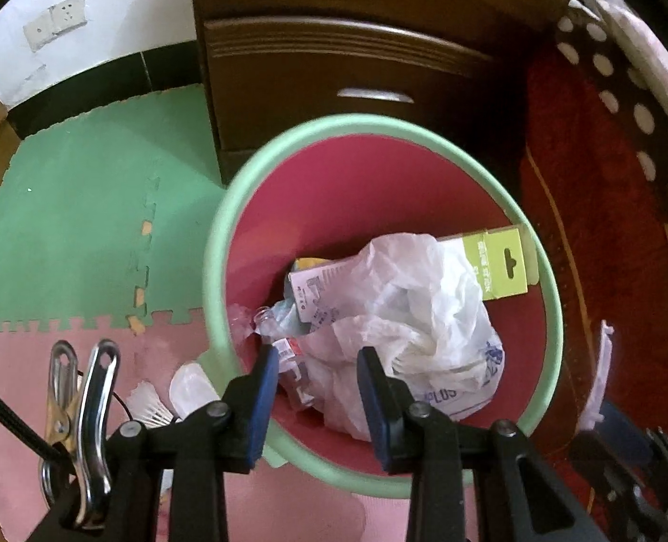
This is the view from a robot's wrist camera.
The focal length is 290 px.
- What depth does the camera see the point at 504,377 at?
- 18.8 cm
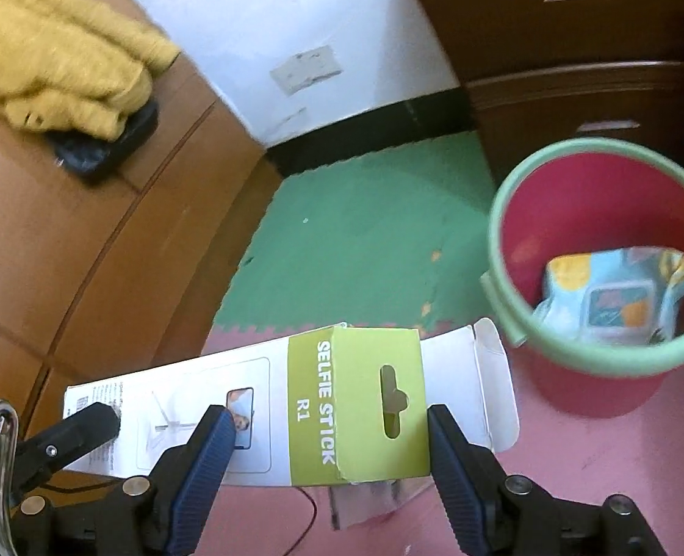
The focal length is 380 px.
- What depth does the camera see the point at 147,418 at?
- 13.9 cm
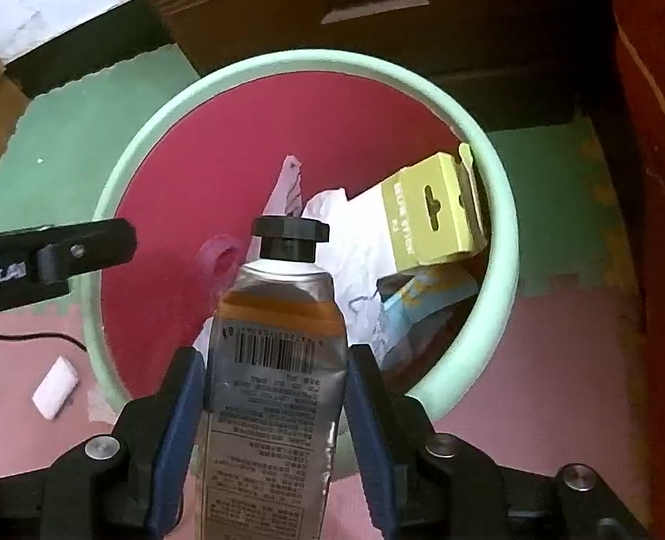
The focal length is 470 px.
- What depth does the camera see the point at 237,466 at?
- 11.2 cm
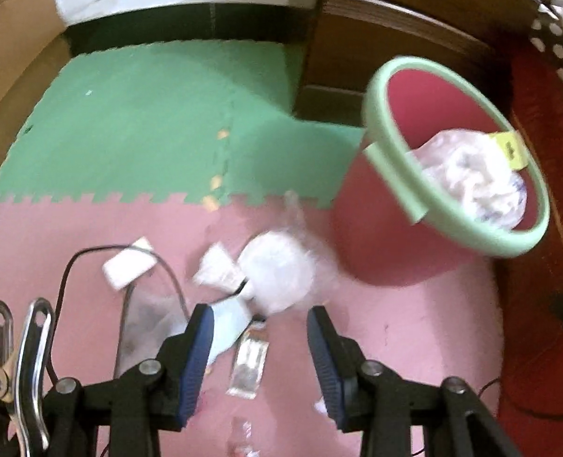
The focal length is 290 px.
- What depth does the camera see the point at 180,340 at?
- 9.1 cm
